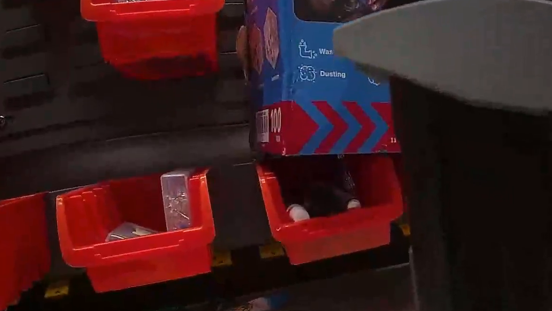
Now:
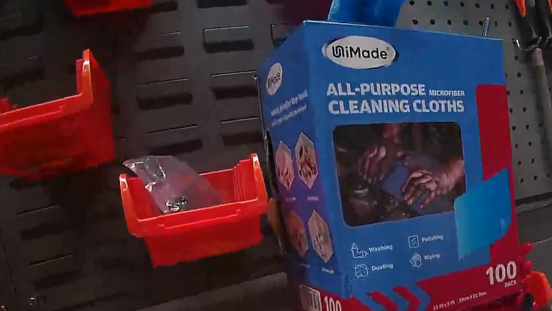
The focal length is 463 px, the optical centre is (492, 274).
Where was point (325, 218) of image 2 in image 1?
[276, 11]
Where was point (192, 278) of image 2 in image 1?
[158, 114]
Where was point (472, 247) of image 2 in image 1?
hidden
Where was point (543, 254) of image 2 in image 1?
hidden
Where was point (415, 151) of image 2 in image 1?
out of view
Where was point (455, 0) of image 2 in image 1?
out of view
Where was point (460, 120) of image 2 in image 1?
out of view
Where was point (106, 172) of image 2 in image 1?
out of view
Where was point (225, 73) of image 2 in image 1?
out of view
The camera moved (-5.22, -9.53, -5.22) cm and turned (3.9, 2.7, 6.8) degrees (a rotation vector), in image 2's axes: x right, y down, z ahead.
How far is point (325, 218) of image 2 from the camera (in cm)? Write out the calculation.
Match in image 1: (276, 11)
Lens distortion: too large to triangulate
Depth by eye ≈ 34.1 cm
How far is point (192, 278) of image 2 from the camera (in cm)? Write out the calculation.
Match in image 1: (158, 114)
Lens distortion: too large to triangulate
Depth by eye ≈ 46.8 cm
